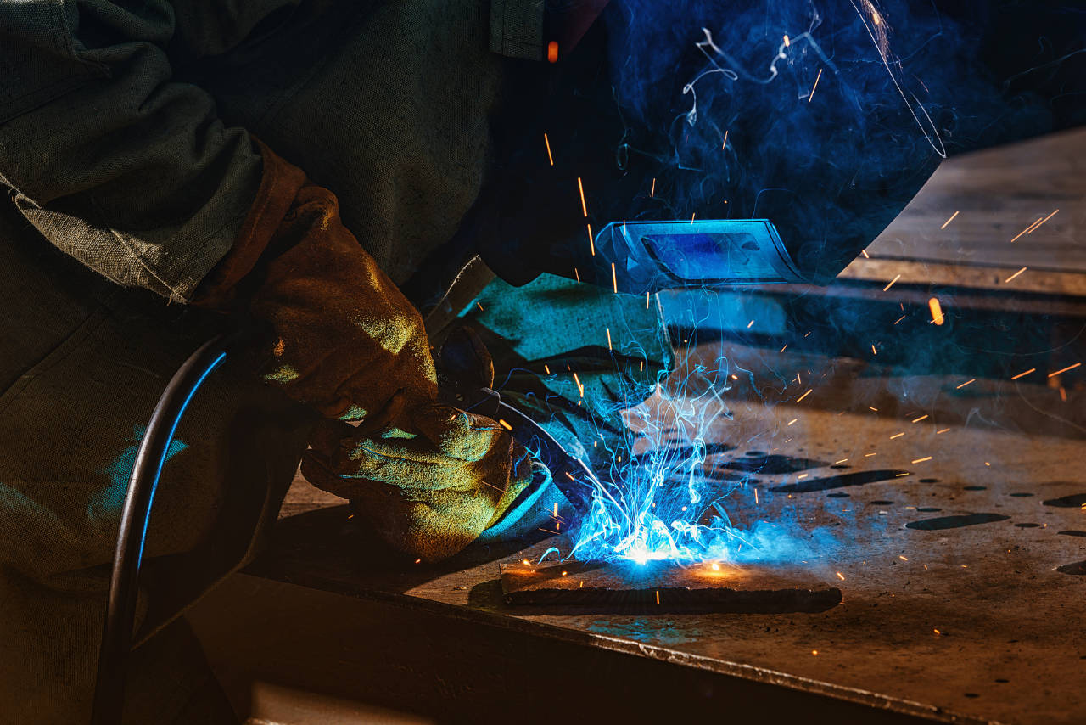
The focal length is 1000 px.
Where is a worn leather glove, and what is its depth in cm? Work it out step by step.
Pixel: (361, 374)
Endpoints: (260, 146), (469, 540)
Span in the image = √((469 - 260)² + (540 - 146)²) = 446 px
Actual span ≈ 28.0 cm
Depth = focal length · actual span / span in the image = 1000 · 28.0 / 446 = 62.8 cm
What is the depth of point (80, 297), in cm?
60.0
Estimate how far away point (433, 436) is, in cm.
66.3
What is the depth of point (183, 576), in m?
0.665
